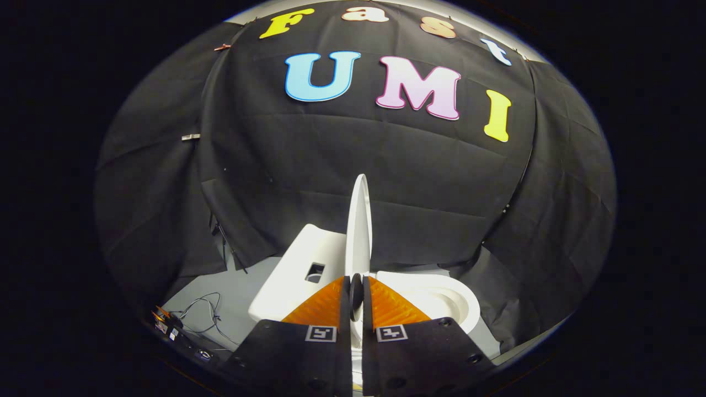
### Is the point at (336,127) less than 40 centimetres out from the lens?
No

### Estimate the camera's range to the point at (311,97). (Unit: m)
0.63 metres

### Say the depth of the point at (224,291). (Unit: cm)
66 centimetres

